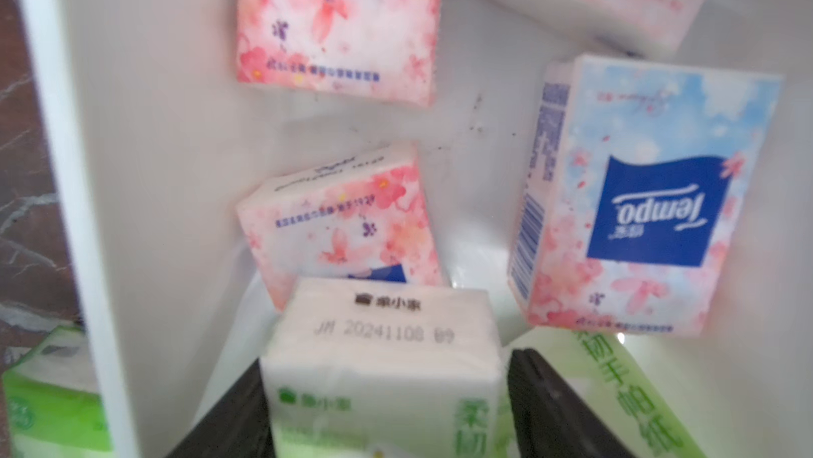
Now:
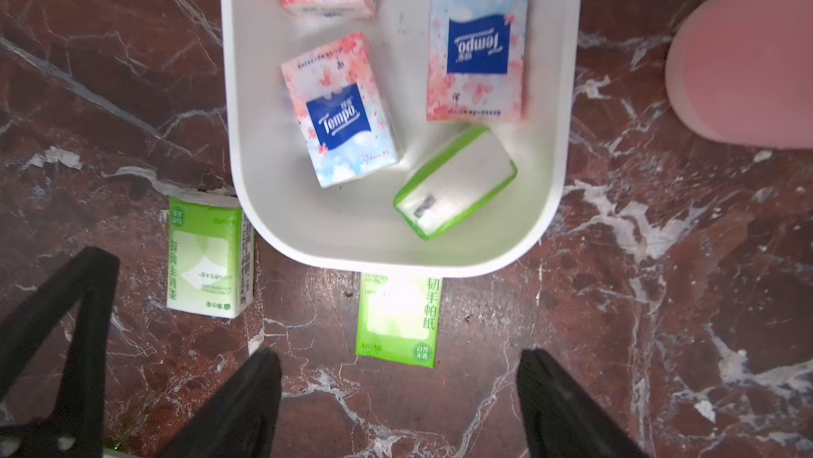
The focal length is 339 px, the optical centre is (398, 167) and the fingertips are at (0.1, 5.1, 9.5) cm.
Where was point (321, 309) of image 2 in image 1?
out of view
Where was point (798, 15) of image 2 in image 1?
out of view
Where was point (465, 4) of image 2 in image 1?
[648, 130]
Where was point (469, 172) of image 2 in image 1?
out of view
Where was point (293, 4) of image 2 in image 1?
[263, 84]
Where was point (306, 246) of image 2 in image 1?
out of view
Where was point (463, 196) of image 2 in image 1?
out of view
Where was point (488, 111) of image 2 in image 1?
[651, 326]
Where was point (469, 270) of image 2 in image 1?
out of view
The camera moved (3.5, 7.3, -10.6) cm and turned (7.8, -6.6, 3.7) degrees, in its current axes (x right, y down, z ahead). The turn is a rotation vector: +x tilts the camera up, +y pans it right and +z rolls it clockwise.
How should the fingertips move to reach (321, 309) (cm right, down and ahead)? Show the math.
In image 1: out of view, so can't triangulate
Depth: about 25.3 cm
Right of the camera: about -5.7 cm
Down from the camera: about 9.9 cm
Offset = (right, down, depth) - fingertips = (-5.7, 9.9, 25.3) - (0.1, 5.1, 9.5) = (-5.8, 4.8, 15.8) cm
Between the fingers? no
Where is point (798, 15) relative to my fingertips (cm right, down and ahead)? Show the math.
In image 1: out of view, so can't triangulate
Depth: about 13.2 cm
Right of the camera: about 15.6 cm
Down from the camera: about -5.5 cm
Offset = (right, down, depth) - fingertips = (15.6, -5.5, 13.2) - (0.1, 5.1, 9.5) = (15.5, -10.6, 3.7) cm
Between the fingers? no
